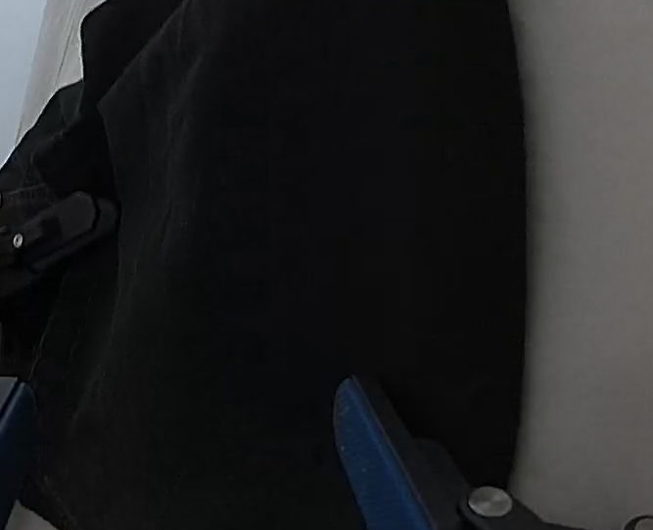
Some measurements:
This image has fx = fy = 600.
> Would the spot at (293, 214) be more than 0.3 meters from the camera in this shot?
No.
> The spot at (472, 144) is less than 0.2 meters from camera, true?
Yes.
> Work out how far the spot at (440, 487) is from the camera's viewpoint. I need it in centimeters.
8.9 centimeters.
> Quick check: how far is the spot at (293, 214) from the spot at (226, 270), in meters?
0.025 meters.
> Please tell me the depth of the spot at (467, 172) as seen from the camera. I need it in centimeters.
12.1 centimeters.
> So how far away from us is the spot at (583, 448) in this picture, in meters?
0.096 meters.
